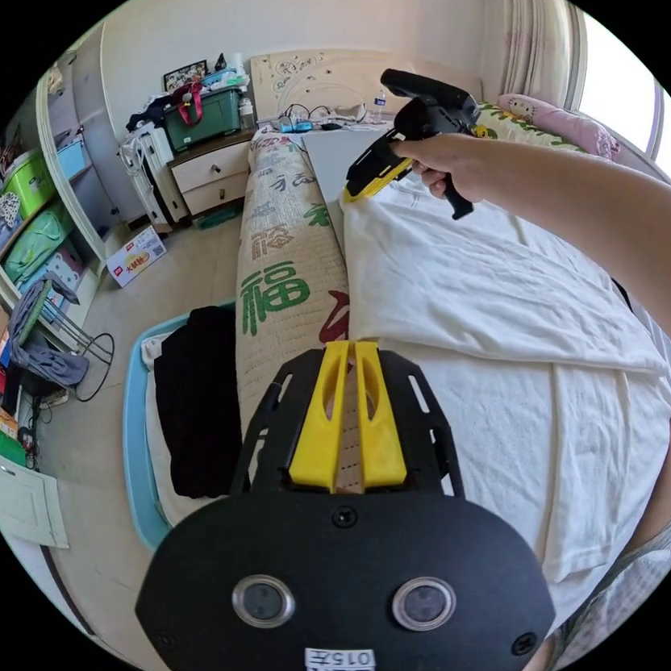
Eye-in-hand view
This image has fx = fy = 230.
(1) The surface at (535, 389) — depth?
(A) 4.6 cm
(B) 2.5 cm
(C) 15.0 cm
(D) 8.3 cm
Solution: C
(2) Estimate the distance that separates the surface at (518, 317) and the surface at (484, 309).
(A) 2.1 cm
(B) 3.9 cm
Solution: B
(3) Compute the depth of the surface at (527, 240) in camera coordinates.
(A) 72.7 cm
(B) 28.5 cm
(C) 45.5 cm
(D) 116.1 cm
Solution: B
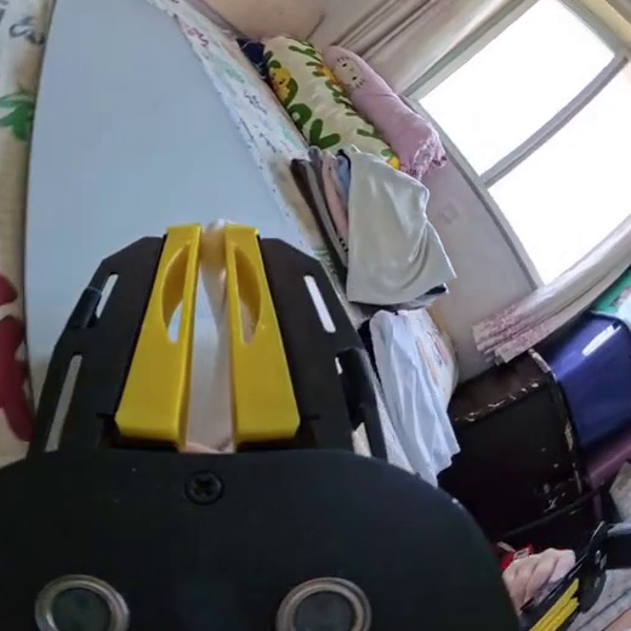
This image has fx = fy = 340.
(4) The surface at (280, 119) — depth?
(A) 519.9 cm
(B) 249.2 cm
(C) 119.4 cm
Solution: C
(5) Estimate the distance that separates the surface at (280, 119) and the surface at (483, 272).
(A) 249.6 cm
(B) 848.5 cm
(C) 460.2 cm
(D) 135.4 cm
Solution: D
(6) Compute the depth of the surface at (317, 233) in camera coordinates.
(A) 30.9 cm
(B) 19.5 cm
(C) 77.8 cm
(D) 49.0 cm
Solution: C
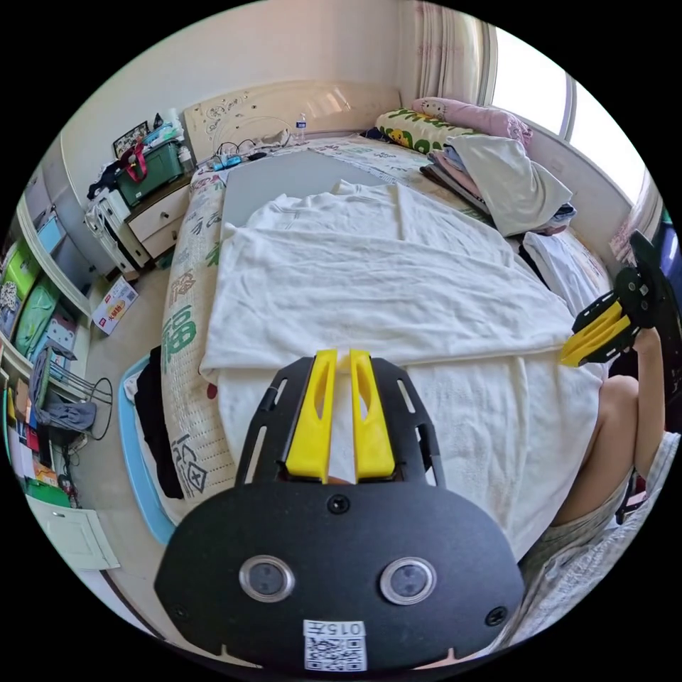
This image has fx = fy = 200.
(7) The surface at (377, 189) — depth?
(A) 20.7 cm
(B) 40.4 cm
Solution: B
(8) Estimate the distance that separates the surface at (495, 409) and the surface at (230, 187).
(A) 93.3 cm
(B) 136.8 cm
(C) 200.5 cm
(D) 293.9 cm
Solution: A
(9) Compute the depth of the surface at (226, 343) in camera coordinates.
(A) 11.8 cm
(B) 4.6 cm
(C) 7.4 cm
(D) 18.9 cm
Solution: D
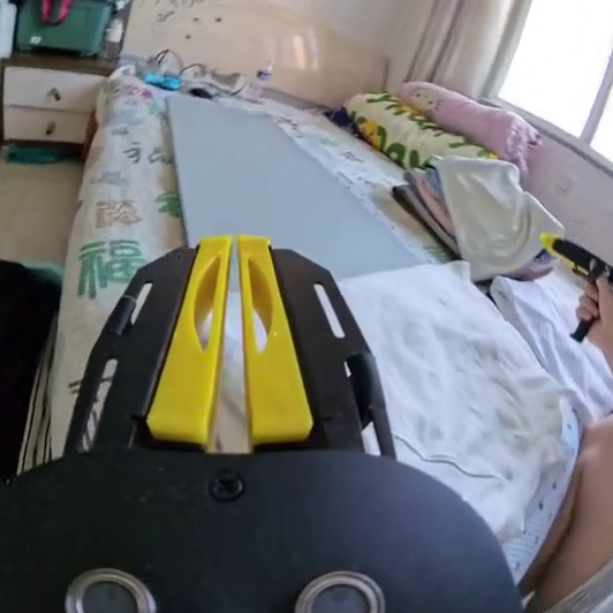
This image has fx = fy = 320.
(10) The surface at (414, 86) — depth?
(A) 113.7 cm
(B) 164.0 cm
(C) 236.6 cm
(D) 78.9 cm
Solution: B
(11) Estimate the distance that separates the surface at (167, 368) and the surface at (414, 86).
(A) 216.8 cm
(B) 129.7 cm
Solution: A
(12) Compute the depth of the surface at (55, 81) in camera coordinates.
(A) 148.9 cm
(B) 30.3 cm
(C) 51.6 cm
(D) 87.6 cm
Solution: D
